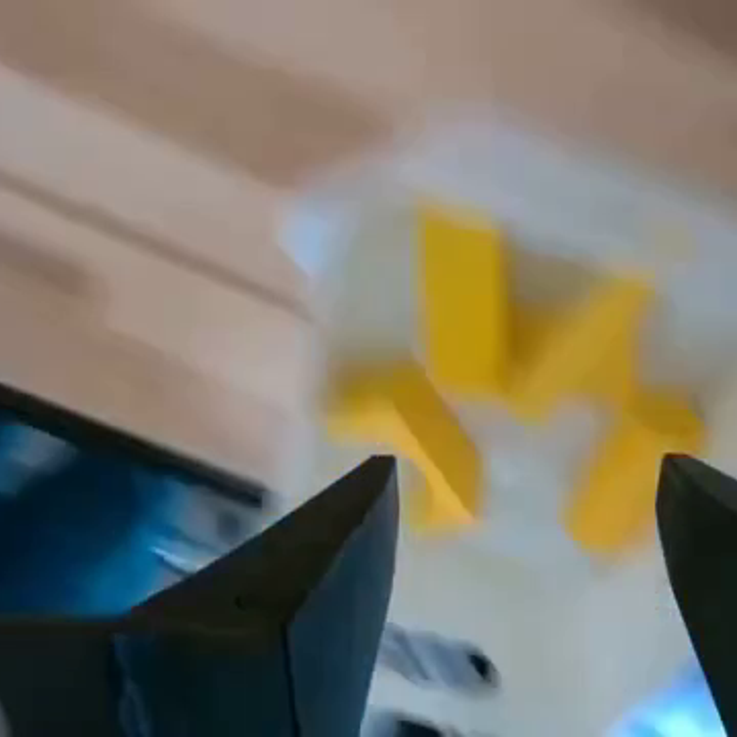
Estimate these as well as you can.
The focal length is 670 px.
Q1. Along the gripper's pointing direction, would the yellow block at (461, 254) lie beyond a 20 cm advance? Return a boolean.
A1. False

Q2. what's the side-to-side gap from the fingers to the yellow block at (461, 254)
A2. Approximately 1.2 cm left.

